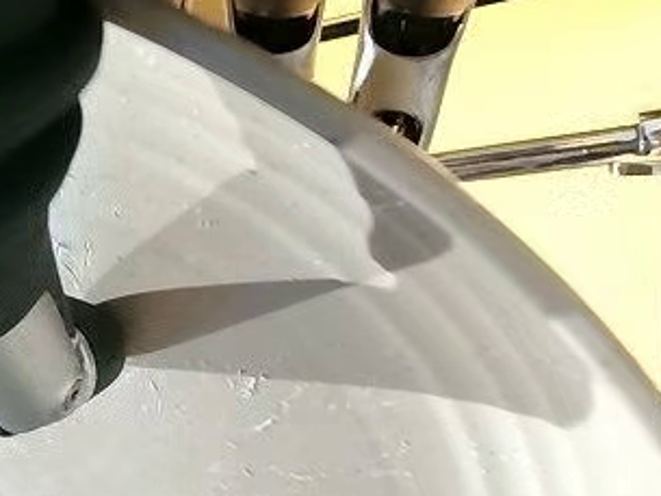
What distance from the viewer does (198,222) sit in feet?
0.398

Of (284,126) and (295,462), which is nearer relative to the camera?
(284,126)

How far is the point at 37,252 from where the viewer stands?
0.075 meters

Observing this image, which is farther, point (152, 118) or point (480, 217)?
point (152, 118)

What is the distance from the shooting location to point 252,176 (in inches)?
4.23

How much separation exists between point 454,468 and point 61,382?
0.254ft

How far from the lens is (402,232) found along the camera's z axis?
0.088 m

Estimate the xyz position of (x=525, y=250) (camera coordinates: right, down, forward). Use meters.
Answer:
(0.021, 0.001, 0.083)

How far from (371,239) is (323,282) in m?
0.024

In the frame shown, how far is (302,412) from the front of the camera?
14.3cm

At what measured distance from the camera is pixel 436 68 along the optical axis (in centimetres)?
13.2

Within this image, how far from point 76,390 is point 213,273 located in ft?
0.120

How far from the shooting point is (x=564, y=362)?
9.1 cm

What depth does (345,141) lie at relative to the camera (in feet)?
0.249

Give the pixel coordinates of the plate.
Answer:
[376,451]

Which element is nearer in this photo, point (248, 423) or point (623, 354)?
point (623, 354)

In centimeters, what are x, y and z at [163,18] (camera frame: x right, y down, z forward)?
(-1.6, -2.2, 6.8)

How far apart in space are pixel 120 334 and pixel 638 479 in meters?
0.096
